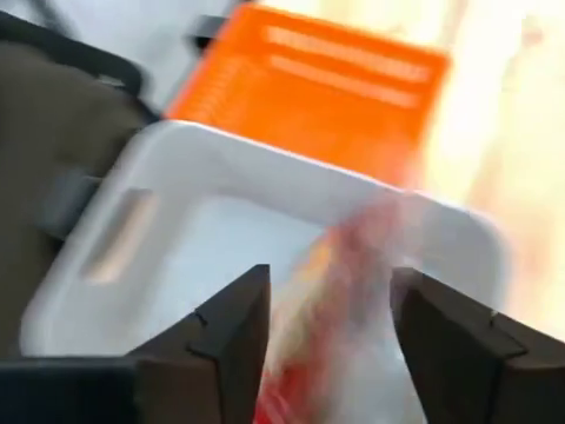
* **less depth (the spot at pixel (221,57) vs the spot at pixel (486,352)):** spot at pixel (486,352)
* **Euclidean distance the spot at pixel (458,60) to the spot at pixel (114,379) (millimeters):** 324
* **the spot at pixel (458,60) distance from viewpoint (millimeters):** 289
* **range to the spot at pixel (326,130) (millimeters):** 274
* **more distant: the spot at pixel (114,379) or the spot at pixel (52,329):** spot at pixel (52,329)
